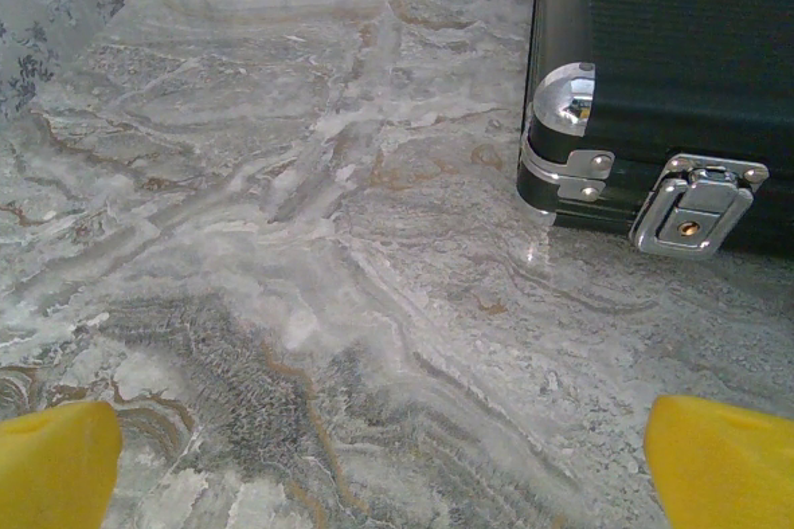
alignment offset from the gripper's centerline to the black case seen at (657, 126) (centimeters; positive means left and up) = [-7.9, 3.5]
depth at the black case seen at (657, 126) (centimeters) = 14.8
